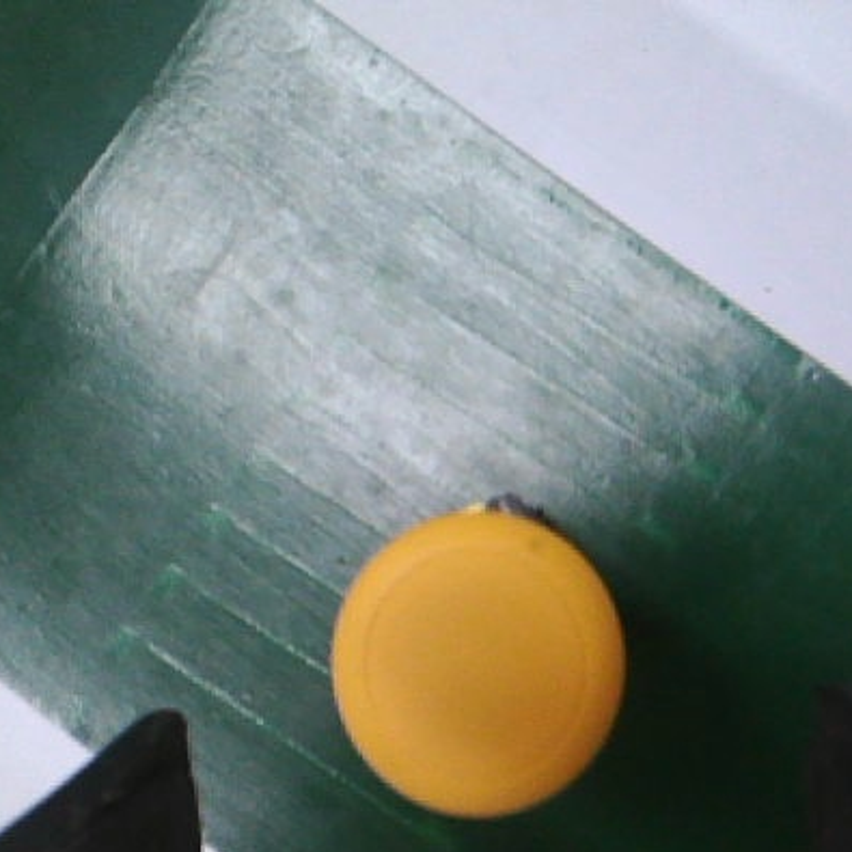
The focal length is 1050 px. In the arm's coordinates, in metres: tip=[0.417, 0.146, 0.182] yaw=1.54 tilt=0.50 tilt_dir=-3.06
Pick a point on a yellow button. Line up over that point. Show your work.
Yellow button: pixel (477, 656)
Spot straight below the gripper: (523, 754)
Gap right in the image ≈ -0.005 m
Gap up in the image ≈ 0.014 m
Image right, in the arm's axes = (cos(yaw), sin(yaw)) = (cos(1.54), sin(1.54)) = (0.031, 1.000)
Image up, in the arm's axes = (-sin(yaw), cos(yaw)) = (-1.000, 0.031)
Move = gap right × image right + gap up × image up = -0.005 × (0.031, 1.000) + 0.014 × (-1.000, 0.031) = (-0.014, -0.005) m
New position = tip + move = (0.417, 0.146) + (-0.014, -0.005) = (0.403, 0.141) m
Distance to move = √((-0.014)² + (-0.005)²) = 0.015 m
Lined up to begin with (within 0.02 m)? 0.015 < 0.02, so yes
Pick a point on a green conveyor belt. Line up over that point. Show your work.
Green conveyor belt: pixel (188, 303)
Spot straight below the gripper: (523, 754)
Gap right in the image ≈ -0.064 m
Gap up in the image ≈ 0.082 m
Image right, in the arm's axes = (cos(yaw), sin(yaw)) = (cos(1.54), sin(1.54)) = (0.031, 1.000)
Image up, in the arm's axes = (-sin(yaw), cos(yaw)) = (-1.000, 0.031)
Move = gap right × image right + gap up × image up = -0.064 × (0.031, 1.000) + 0.082 × (-1.000, 0.031) = (-0.084, -0.061) m
New position = tip + move = (0.417, 0.146) + (-0.084, -0.061) = (0.333, 0.085) m
Distance to move = √((-0.084)² + (-0.061)²) = 0.104 m
Lined up to begin with (within 0.02 m)? 0.104 ≥ 0.02, so no
